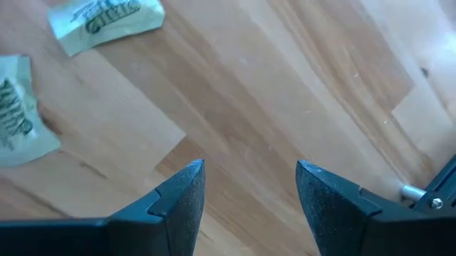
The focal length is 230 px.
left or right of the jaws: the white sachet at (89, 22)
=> Should be left.
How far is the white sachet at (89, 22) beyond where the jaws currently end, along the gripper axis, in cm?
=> Something like 5.1 cm.
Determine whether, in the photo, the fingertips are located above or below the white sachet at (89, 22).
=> The fingertips appear below the white sachet at (89, 22) in the photo.
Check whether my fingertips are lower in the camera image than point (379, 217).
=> No.
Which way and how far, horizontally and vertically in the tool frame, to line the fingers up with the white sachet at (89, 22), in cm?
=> Shift 9.3 cm to the left and 6.7 cm up.
